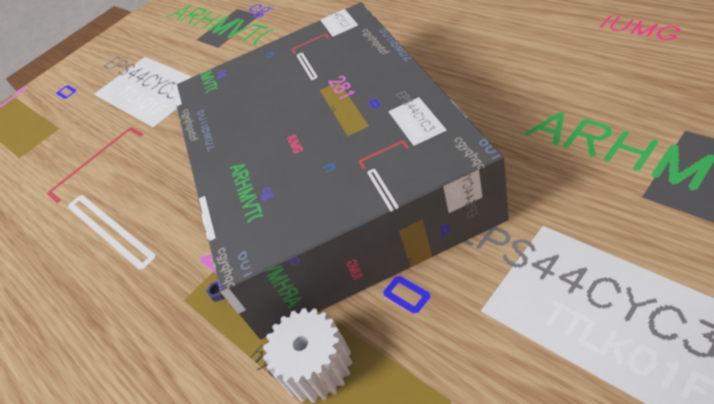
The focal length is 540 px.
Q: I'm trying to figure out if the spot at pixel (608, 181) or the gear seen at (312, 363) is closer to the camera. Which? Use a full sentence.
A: Between the spot at pixel (608, 181) and the gear seen at (312, 363), the lens is nearest to the gear seen at (312, 363).
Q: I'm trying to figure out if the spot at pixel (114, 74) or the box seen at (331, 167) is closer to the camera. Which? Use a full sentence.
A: Between the spot at pixel (114, 74) and the box seen at (331, 167), the lens is nearest to the box seen at (331, 167).
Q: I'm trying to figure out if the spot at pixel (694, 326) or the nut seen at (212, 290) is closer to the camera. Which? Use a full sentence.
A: Between the spot at pixel (694, 326) and the nut seen at (212, 290), the lens is nearest to the spot at pixel (694, 326).
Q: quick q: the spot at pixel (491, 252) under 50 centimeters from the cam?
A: yes
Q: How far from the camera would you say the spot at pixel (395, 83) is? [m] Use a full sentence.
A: Relative to the camera, the spot at pixel (395, 83) sits at a depth of 0.298 meters.
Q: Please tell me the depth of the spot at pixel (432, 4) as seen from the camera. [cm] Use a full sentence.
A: The camera sees the spot at pixel (432, 4) at a depth of 43.0 centimeters.
